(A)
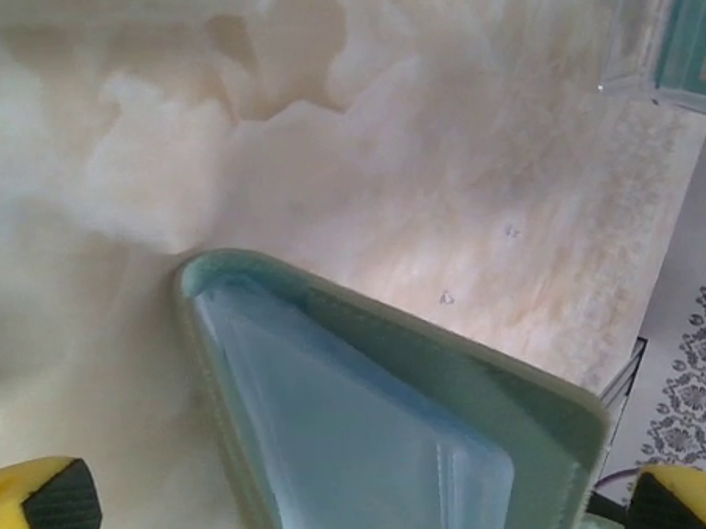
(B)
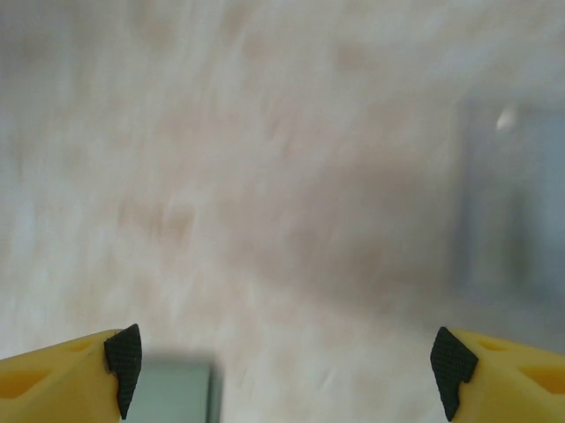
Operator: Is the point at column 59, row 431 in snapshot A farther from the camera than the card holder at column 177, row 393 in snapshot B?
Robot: no
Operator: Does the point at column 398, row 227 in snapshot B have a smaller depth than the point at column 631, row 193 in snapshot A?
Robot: yes
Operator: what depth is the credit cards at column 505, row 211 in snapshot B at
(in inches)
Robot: 8 inches
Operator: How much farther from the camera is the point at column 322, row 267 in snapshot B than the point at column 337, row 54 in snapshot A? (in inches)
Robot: 3 inches
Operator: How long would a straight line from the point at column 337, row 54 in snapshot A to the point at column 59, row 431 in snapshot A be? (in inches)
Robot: 4 inches
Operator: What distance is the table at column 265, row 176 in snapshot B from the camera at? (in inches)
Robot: 10 inches
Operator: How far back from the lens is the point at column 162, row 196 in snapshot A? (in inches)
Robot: 5 inches
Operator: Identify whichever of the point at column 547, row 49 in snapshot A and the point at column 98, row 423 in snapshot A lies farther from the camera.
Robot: the point at column 547, row 49 in snapshot A
